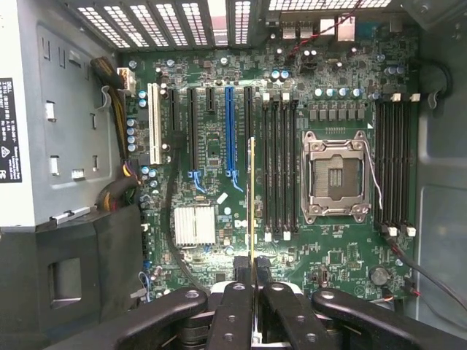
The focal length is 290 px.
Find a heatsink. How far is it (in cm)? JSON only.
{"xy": [195, 222], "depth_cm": 32.1}
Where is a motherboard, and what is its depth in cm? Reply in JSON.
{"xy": [299, 153], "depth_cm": 31.8}
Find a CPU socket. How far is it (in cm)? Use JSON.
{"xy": [336, 174], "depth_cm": 31.8}
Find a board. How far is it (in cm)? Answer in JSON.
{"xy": [338, 243], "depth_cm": 32.7}
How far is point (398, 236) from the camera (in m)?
0.324
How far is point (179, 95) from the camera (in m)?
0.316
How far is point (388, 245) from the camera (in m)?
0.325
